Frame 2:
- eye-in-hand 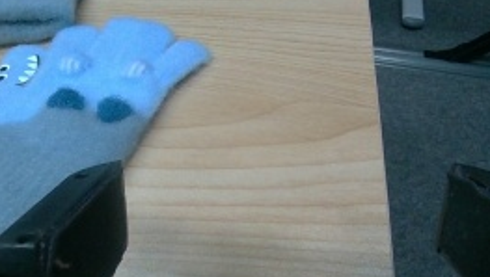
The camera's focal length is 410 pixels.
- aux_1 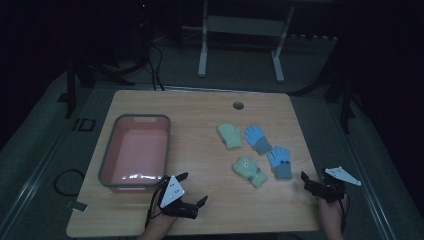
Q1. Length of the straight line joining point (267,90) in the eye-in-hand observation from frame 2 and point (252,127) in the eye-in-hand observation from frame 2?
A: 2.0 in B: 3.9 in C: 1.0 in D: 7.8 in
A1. C

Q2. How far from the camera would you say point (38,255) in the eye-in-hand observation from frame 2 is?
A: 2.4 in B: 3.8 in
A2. A

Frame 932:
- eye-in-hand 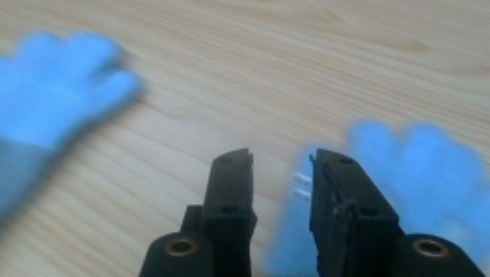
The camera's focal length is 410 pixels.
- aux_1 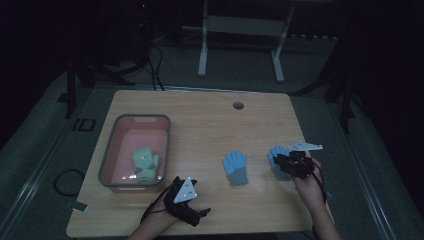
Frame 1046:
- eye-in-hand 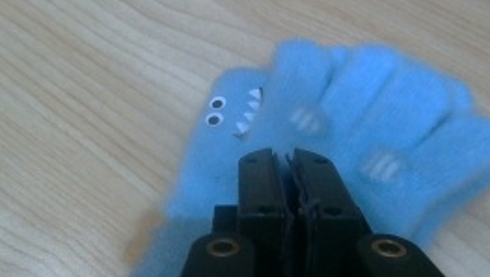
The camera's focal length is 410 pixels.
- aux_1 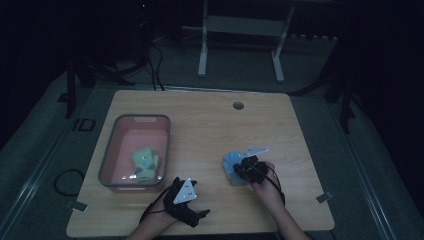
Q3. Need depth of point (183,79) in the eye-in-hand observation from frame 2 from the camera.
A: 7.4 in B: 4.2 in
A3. A

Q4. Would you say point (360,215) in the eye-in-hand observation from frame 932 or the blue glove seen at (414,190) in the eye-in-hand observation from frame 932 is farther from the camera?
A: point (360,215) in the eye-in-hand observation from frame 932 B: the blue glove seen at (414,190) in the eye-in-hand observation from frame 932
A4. B

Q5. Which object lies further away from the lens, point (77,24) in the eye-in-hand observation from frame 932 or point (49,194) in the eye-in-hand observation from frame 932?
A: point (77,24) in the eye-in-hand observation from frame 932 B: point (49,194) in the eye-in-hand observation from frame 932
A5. A

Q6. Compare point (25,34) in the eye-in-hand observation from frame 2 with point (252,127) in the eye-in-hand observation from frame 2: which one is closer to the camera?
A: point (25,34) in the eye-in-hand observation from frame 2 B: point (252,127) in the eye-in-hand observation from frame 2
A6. B

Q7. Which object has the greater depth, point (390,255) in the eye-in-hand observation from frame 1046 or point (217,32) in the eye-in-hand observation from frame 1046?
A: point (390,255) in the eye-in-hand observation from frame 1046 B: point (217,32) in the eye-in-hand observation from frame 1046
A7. B

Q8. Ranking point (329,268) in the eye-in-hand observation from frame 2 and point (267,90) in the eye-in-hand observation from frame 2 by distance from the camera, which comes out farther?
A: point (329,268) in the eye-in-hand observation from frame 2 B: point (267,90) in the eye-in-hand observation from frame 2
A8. B

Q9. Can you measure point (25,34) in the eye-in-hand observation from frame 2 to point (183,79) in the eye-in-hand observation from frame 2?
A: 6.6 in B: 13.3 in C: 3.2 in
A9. C

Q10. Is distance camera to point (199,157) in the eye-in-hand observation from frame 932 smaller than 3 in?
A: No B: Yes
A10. A

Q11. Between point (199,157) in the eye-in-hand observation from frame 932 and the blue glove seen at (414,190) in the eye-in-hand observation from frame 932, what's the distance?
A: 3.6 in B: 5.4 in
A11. A

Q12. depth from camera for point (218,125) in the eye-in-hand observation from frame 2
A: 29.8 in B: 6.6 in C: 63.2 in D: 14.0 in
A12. B

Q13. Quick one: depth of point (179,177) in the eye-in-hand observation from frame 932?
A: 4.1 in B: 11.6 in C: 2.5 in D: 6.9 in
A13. D

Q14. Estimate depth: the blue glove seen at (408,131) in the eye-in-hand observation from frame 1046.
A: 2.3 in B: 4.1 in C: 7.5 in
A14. B

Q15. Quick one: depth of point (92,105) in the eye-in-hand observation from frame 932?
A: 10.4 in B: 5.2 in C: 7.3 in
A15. C

